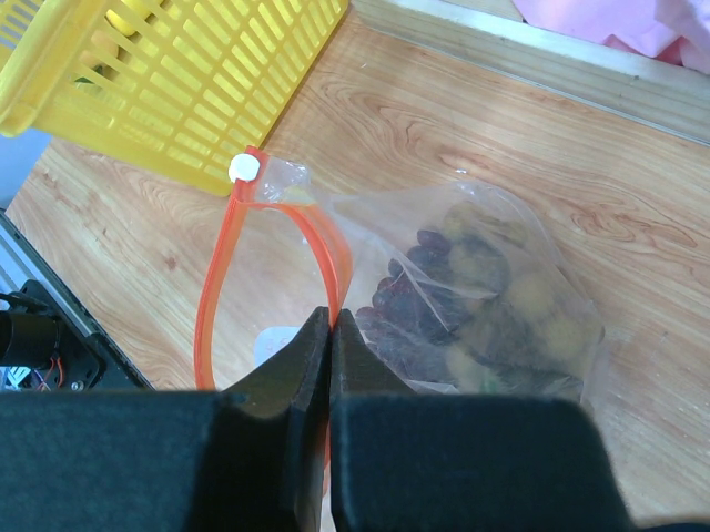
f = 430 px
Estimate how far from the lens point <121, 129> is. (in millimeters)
Roughly 328mm.
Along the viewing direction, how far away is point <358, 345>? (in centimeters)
Roughly 10.7cm.
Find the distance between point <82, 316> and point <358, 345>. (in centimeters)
Roughly 54.3cm.
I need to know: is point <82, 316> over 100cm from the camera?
No.
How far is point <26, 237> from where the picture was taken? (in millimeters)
Roughly 609mm.
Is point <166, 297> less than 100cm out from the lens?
Yes.
